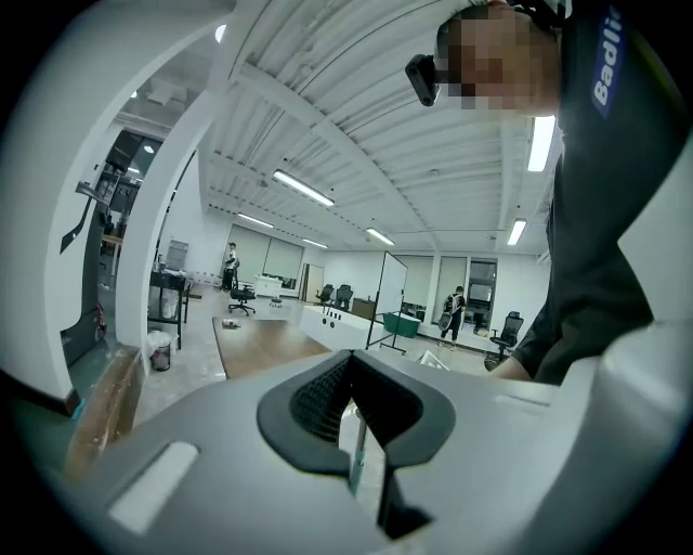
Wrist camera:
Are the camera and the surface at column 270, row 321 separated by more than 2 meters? no
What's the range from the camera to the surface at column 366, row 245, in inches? 199.8 inches.
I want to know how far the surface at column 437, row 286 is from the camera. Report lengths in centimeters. Around 440.4 centimeters.
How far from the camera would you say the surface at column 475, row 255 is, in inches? The camera is 154.1 inches from the surface at column 475, row 255.
